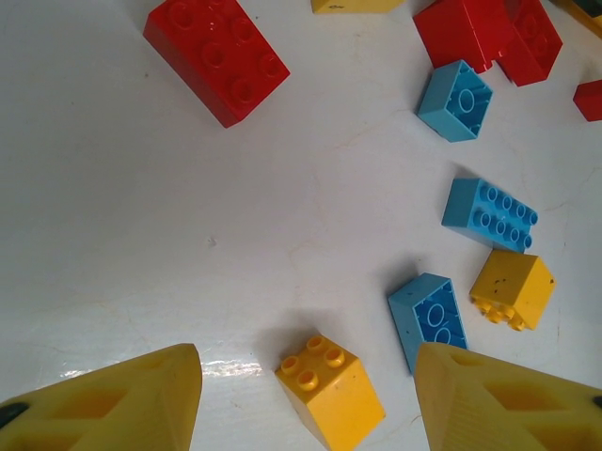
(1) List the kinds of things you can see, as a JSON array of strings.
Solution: ["red toy bricks", "blue toy bricks", "yellow toy bricks", "yellow gripper fingers", "pale surface"]
(2) Quick one: the spot at pixel (181, 316) nearer the lens than the spot at pixel (338, 45)?
Solution: Yep
(3) Need the closer of the yellow brick at (329, 389) and the spot at pixel (355, 235) to the camera.
Solution: The yellow brick at (329, 389)
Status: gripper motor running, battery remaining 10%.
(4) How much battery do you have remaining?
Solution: I have 10% of my battery remaining.
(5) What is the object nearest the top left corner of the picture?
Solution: A red toy building brick
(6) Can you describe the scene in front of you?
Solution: Toy building bricks in red, blue and yellow are scattered over a pale, slightly scuffed surface. Some have their studs showing, while others are tipped over so their hollow undersides are visible. Two yellow gripper fingers reach in from the bottom of the view.
(7) Tell me if the spot at pixel (572, 85) is nearer to the camera than 0.1 metres.
Solution: Nope
